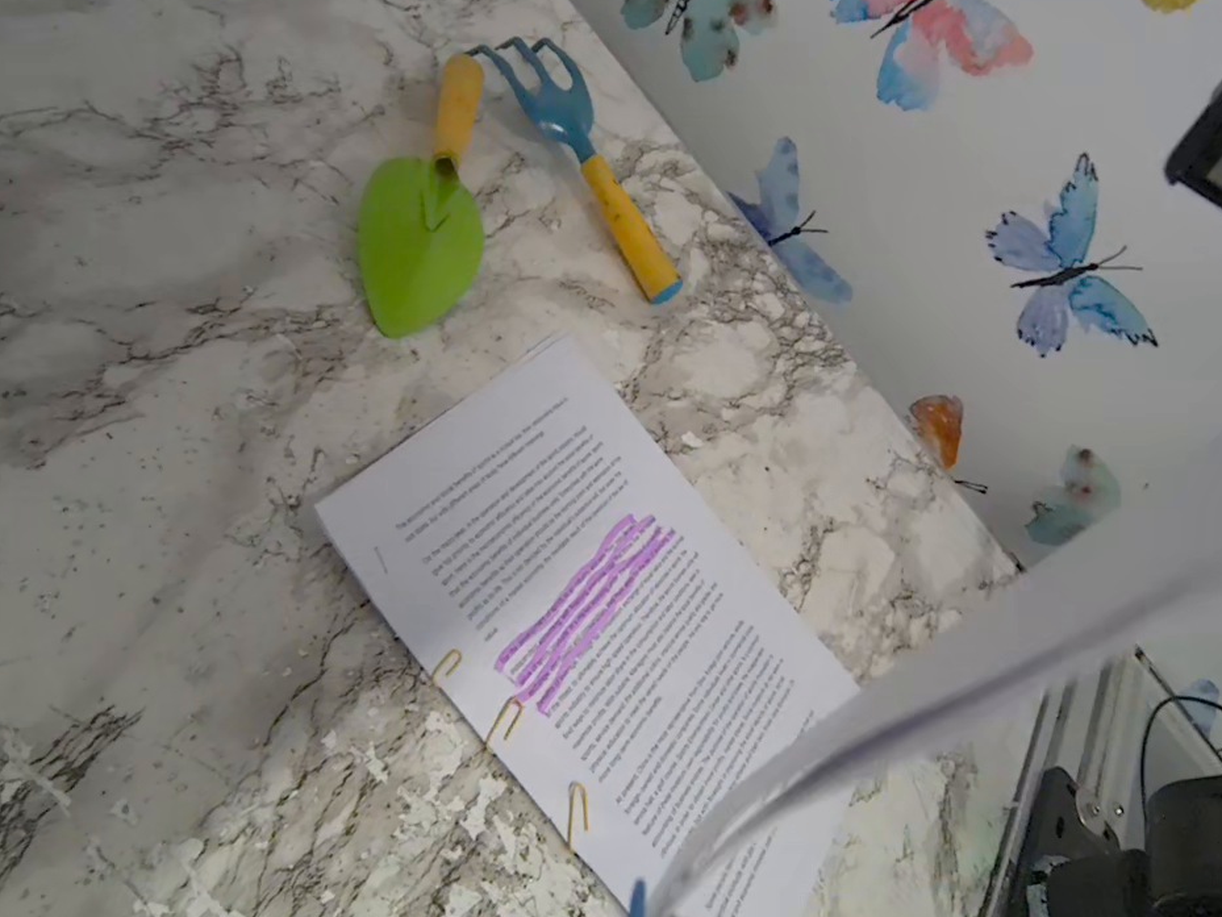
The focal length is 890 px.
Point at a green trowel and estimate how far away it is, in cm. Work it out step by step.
Position in the image: (418, 242)
Endpoints: (365, 196), (471, 196)
Apparent span = 471 - 365 = 106 px
Physical span ≈ 6.0 cm
Depth = focal length × physical span / apparent span = 890 × 6.0 / 106 = 50.4 cm
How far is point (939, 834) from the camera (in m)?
0.53
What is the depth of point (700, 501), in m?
0.54
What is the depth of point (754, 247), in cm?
71.2
